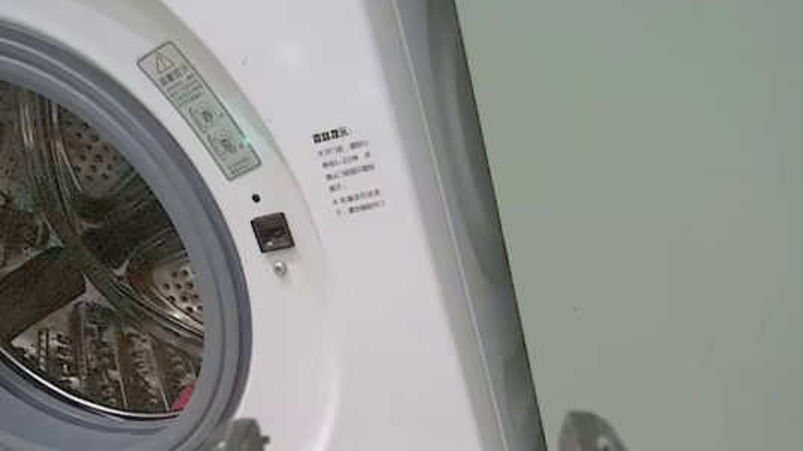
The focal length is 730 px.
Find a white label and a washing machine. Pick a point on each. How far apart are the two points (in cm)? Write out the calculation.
White label: at (170, 70), depth ~ 41.0 cm
Washing machine: at (5, 48), depth ~ 41.9 cm
Difference across the image ~ 10.2 cm
Depth difference = 41.9 - 41.0 = 0.9 cm
Straight-line distance = sqrt(difference across the image**2 + depth difference**2) = sqrt(10.2**2 + 0.9**2) = 10.2 cm
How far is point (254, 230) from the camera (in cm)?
44.6
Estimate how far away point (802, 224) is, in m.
0.376
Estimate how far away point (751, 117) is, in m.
0.357
